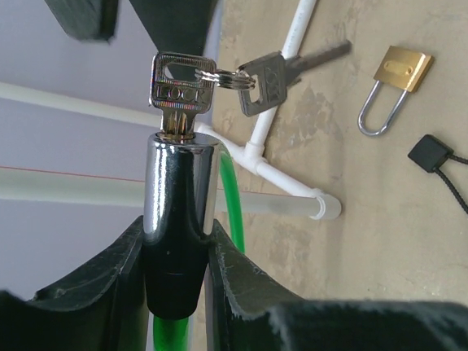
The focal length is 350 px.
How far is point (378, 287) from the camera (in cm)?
44.1
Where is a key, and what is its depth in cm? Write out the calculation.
Location: (181, 98)
Opposite edges: (176, 136), (185, 54)
Size in the image = sqrt((185 - 176)**2 + (136 - 54)**2) = 82 px
Actual size ~ 2.3 cm
Distance = focal length * actual size / size in the image = 350 * 2.3 / 82 = 9.8 cm
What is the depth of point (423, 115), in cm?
41.5
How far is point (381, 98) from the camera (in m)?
0.46
